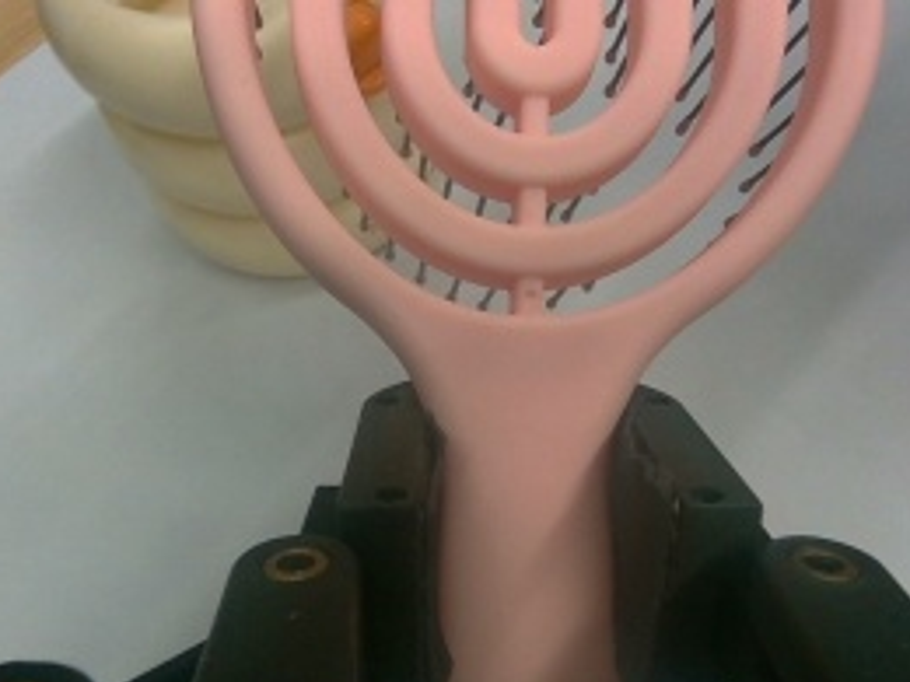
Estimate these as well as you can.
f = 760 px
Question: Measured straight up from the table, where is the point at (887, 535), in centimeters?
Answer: 0.0 centimeters

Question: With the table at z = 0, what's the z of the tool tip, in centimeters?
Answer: 11.1 centimeters

